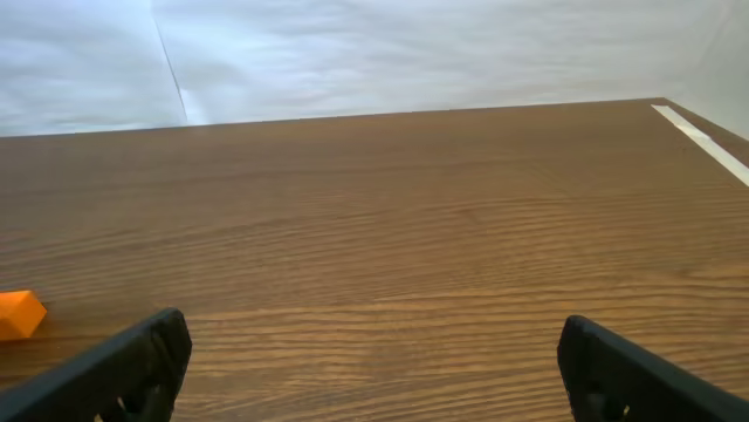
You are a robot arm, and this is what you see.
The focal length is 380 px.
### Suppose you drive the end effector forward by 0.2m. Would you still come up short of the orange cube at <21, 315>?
No

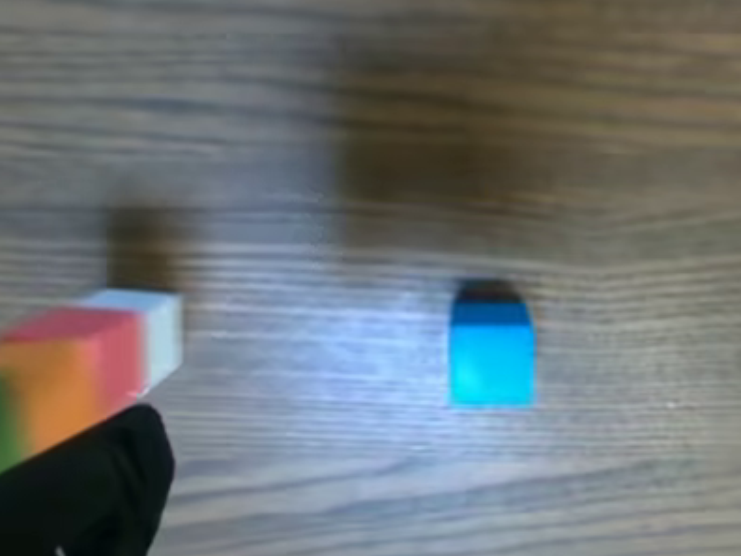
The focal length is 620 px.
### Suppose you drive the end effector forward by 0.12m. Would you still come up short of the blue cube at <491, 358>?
No

